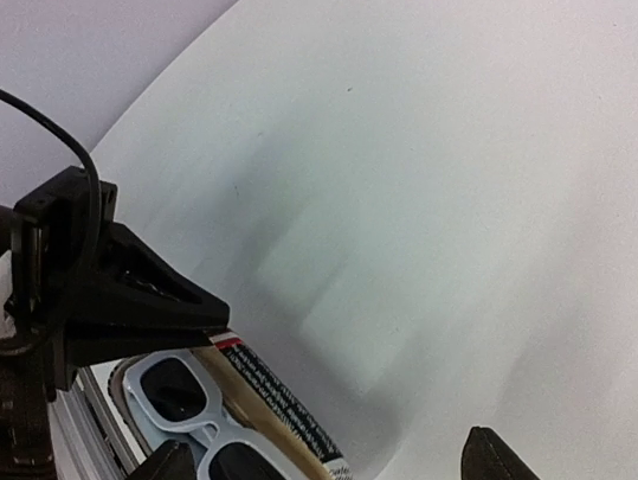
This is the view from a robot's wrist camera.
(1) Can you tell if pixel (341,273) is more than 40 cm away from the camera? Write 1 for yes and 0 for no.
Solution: 0
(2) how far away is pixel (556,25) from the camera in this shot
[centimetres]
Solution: roughly 27.6 cm
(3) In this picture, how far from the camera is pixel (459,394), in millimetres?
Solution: roughly 189 mm
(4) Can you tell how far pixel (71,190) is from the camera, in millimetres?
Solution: roughly 159 mm
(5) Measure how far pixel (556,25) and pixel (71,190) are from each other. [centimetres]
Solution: roughly 37.2 cm
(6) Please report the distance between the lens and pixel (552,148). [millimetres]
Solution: roughly 229 mm
